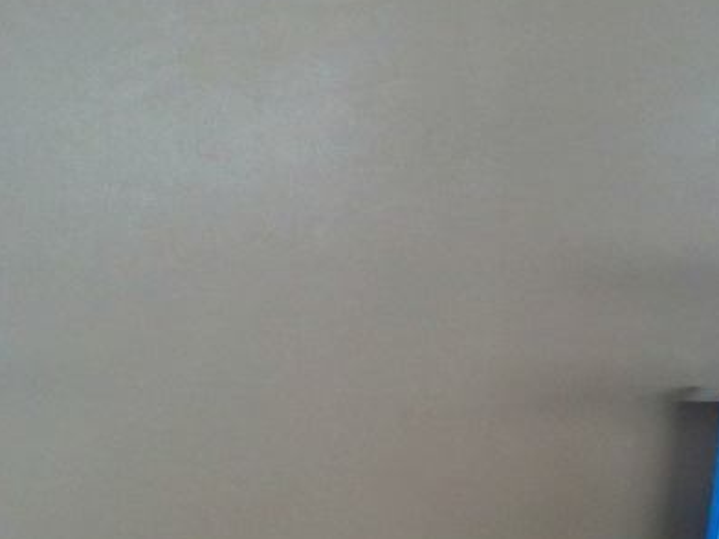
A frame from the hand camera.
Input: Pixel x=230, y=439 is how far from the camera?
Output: Depth: 62.7 cm.
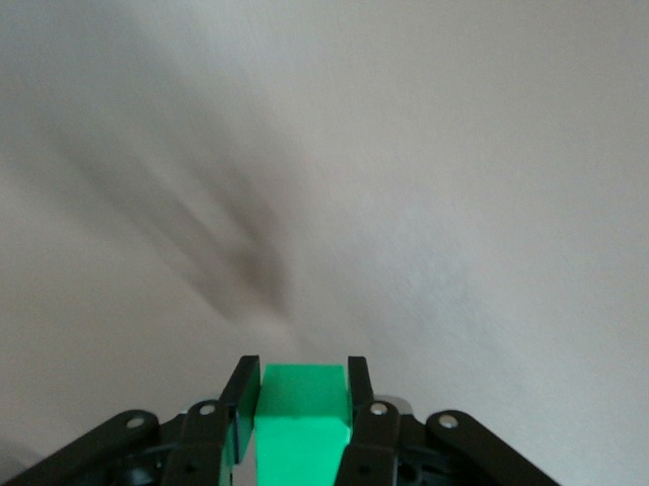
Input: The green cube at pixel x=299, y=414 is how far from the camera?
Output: Depth: 13.5 cm.
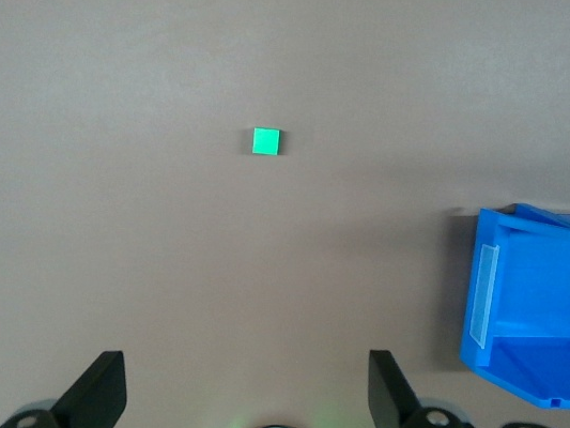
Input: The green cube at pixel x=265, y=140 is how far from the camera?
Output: Depth: 59.2 cm.
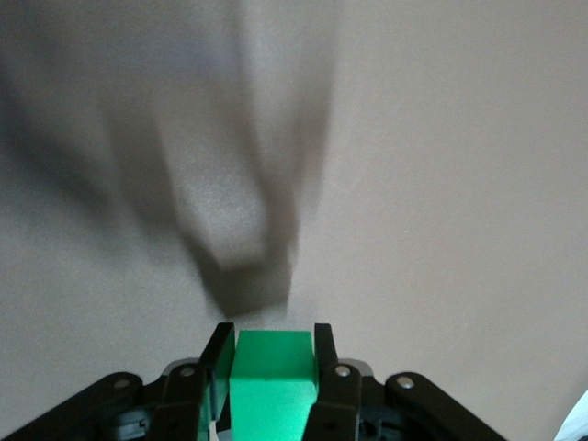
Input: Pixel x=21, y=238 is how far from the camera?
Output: Depth: 14.3 cm.
